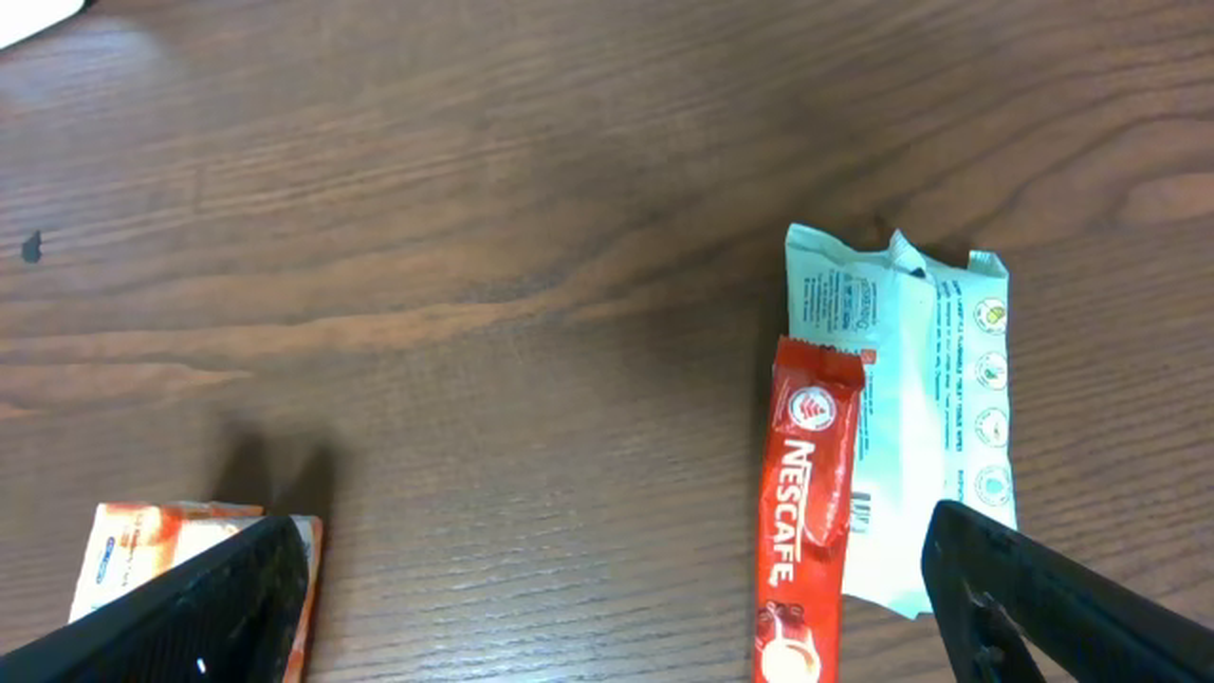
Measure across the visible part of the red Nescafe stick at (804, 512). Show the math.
Actual span: about 2.8 cm
Edge pixels: (760, 509), (849, 517)
Span in the image = sqrt((849 - 760)^2 + (517 - 509)^2) = 89 px
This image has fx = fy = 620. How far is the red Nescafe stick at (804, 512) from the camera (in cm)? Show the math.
Depth = focal length * actual span / span in the image = 620 * 2.8 / 89 = 19.5 cm
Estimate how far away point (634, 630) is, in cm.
22.2
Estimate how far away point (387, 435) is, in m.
0.251
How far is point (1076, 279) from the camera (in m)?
0.235
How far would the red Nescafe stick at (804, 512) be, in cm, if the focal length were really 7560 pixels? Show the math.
Depth = focal length * actual span / span in the image = 7560 * 2.8 / 89 = 237.8 cm
